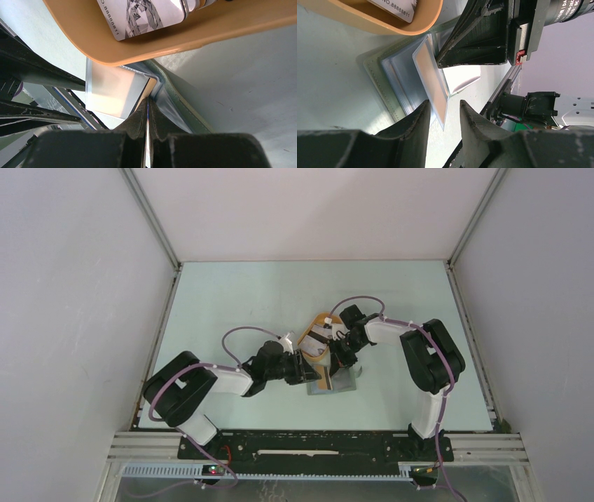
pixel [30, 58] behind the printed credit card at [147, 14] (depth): 0.05 m
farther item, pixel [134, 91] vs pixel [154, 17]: Pixel [134, 91]
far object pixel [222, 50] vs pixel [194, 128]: Pixel [194, 128]
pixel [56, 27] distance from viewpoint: 0.19 m
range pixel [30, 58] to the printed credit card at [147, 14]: 0.11 m
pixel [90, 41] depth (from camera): 0.09 m
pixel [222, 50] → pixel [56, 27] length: 0.20 m
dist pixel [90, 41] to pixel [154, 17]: 0.05 m
